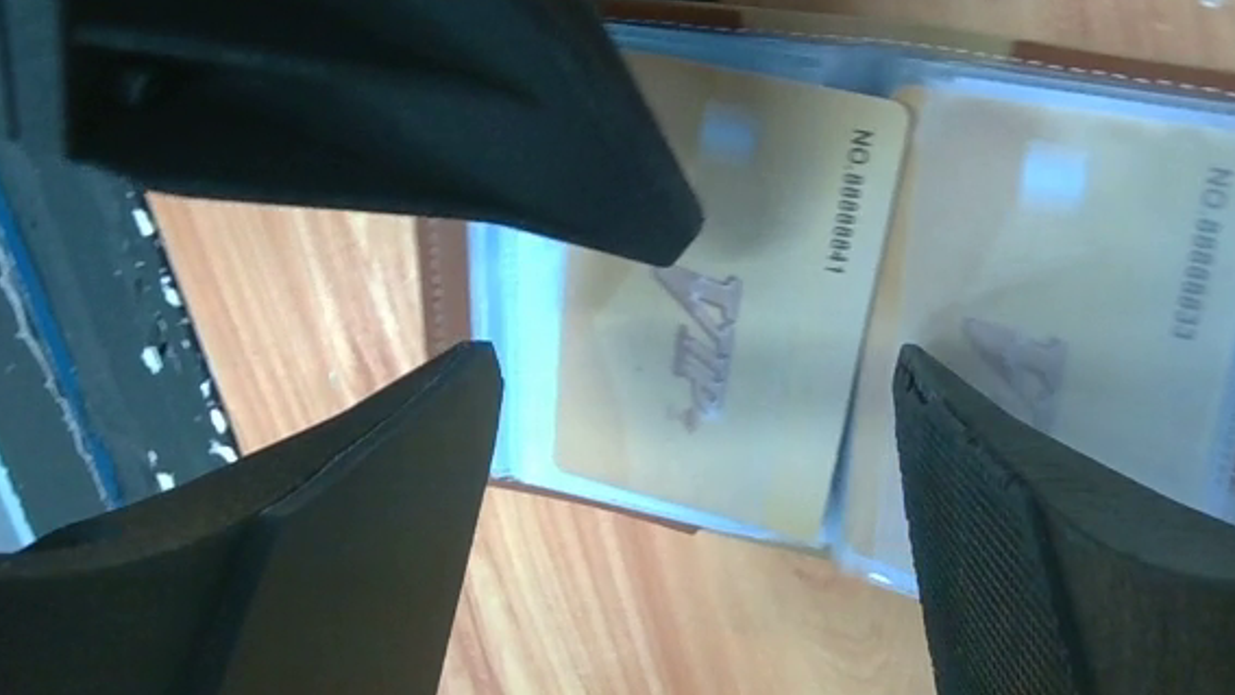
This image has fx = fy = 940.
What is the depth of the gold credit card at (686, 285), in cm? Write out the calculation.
Real span ~ 5.5 cm
Edge pixels: (568, 260), (864, 325)
Apparent span = sqrt((864 - 568)**2 + (325 - 260)**2) = 303 px
Distance from the camera = focal length * real span / apparent span = 940 * 5.5 / 303 = 17.1 cm
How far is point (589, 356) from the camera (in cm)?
17.7
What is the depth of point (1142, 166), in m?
0.131
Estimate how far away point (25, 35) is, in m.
0.091
